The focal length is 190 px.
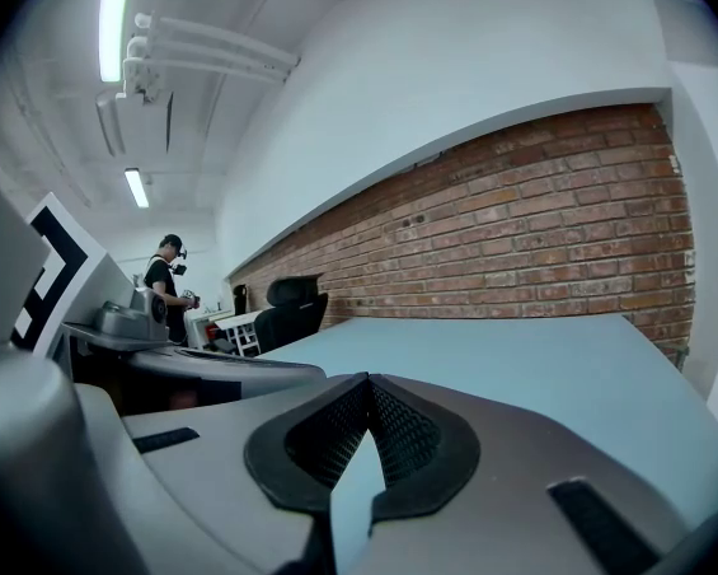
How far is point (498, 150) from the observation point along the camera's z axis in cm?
47.0

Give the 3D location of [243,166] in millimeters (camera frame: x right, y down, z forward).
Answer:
(-1390, -1417, 1846)

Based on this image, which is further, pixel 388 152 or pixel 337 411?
pixel 388 152

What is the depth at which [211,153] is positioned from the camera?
196.9 cm

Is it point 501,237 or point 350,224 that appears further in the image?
point 350,224

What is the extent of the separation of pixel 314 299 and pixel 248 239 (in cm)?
143.6

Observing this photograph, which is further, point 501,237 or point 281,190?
point 281,190

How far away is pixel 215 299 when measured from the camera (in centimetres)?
356.0

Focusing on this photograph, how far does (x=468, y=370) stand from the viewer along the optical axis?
14.89 inches

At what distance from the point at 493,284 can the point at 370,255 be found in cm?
58.0

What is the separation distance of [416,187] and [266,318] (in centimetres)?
86.6

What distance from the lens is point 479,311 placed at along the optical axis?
2.086 feet

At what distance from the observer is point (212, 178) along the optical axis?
2.529 meters

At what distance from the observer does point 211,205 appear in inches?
131.30

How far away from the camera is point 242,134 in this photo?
72.05 inches

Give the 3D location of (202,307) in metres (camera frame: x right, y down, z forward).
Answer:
(-3.265, 0.441, 3.410)

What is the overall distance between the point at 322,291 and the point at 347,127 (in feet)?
3.261

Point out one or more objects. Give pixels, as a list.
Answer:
- person [163, 283]
